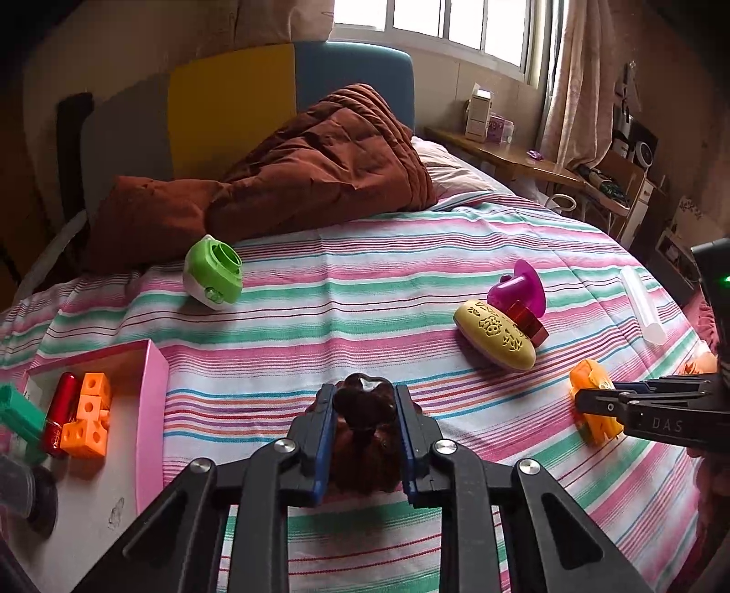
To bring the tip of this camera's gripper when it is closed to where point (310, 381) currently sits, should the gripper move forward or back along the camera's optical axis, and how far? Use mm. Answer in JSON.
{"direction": "forward", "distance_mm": 49}

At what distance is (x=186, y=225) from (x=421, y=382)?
0.901 feet

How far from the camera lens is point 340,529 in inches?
4.51

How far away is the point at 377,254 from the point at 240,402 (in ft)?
0.646

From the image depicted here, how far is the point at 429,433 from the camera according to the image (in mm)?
85

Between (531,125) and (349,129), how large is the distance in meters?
1.412

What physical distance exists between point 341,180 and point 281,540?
13.64 inches

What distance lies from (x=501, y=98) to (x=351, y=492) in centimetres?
160.3

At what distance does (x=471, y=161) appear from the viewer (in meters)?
0.781

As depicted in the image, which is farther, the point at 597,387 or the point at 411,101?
the point at 411,101

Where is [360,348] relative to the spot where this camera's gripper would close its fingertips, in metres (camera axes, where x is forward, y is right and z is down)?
(0.071, -0.001, -0.013)

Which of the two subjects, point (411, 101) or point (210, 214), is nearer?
point (210, 214)

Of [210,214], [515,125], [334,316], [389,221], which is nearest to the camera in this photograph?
[334,316]

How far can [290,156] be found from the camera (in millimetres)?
307

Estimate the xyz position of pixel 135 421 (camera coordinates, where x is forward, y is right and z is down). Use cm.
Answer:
(13.3, -15.3, 6.9)

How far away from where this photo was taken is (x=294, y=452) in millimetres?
72

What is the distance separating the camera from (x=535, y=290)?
207 millimetres

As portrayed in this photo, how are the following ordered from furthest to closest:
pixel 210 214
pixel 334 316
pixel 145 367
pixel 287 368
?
1. pixel 210 214
2. pixel 334 316
3. pixel 287 368
4. pixel 145 367

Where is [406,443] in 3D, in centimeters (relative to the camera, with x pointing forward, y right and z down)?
(7.8, 1.3, 3.8)

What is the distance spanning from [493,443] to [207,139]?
888mm

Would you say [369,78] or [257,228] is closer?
[257,228]

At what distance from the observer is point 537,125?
1061 millimetres

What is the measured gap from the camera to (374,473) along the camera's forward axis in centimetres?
10.4

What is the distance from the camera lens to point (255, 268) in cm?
25.9

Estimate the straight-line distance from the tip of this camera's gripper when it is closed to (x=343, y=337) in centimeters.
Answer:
8.0

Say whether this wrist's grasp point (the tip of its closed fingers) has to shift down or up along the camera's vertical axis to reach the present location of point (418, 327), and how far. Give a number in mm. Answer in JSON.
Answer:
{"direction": "up", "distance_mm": 28}

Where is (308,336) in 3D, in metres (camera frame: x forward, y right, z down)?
(0.206, -0.040, 0.013)
